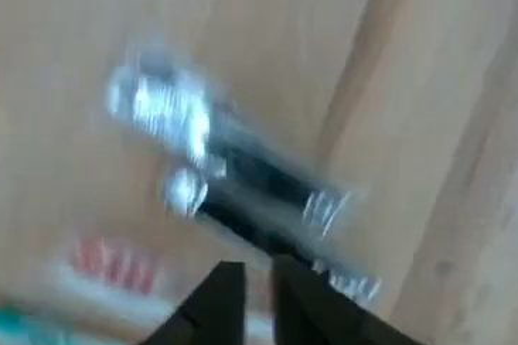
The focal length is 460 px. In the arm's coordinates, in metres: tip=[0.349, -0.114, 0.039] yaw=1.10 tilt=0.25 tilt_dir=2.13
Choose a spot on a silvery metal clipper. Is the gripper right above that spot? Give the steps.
Silvery metal clipper: at (167, 101)
Spot straight below the gripper: (229, 234)
Gap right in the image ≈ -0.019 m
Gap up in the image ≈ 0.042 m
Image right, in the arm's axes = (cos(yaw), sin(yaw)) = (cos(1.10), sin(1.10)) = (0.454, 0.891)
Image up, in the arm's axes = (-sin(yaw), cos(yaw)) = (-0.891, 0.454)
Move = gap right · image right + gap up · image up = -0.019 · (0.454, 0.891) + 0.042 · (-0.891, 0.454) = (-0.046, 0.002) m
Target = tip + move = (0.349, -0.114) + (-0.046, 0.002) = (0.303, -0.112) m
Length of the move = √((-0.046)² + 0.002²) = 0.046 m
Lined up (within 0.02 m)? 0.046 ≥ 0.02, so no
